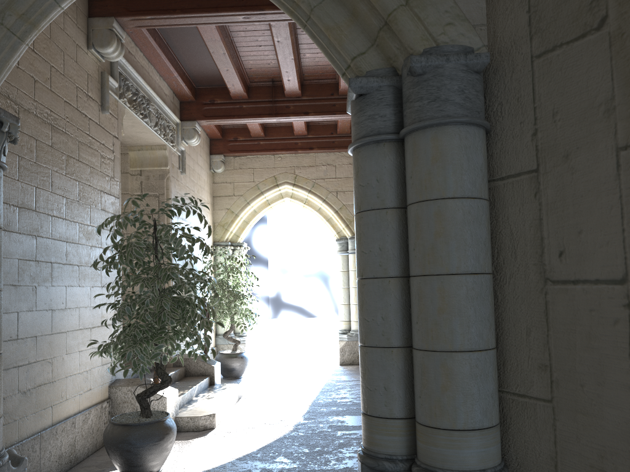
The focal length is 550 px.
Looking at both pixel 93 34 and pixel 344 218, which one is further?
pixel 344 218

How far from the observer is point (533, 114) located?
1.63m

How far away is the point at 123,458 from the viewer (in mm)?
2979

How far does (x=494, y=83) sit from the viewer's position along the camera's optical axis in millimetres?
1772

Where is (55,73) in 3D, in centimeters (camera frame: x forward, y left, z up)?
(326, 155, 112)

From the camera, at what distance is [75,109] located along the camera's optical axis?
11.5ft

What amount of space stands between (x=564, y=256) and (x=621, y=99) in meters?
0.43

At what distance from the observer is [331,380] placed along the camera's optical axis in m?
6.17

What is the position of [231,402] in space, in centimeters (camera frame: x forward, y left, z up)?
(481, 74, -125)

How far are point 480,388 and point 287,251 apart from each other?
7850 millimetres

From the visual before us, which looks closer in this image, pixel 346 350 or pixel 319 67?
pixel 319 67

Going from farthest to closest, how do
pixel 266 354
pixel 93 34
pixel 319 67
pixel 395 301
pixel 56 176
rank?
pixel 266 354 > pixel 319 67 > pixel 93 34 > pixel 56 176 > pixel 395 301

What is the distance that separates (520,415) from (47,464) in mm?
2561

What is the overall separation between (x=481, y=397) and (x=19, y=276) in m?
2.37

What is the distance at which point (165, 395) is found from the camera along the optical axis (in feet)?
12.7

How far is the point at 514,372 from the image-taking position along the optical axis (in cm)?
170

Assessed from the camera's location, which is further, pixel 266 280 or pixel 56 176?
pixel 266 280

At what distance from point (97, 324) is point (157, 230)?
3.45 ft

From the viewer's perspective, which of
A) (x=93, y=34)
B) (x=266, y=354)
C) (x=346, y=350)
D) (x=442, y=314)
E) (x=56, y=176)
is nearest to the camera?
(x=442, y=314)

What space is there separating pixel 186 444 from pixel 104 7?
120 inches

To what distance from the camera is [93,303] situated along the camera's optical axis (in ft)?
12.1

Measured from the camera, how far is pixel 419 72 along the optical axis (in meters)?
1.70

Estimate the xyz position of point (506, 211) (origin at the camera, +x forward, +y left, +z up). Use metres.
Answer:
(1.73, -0.61, 0.16)
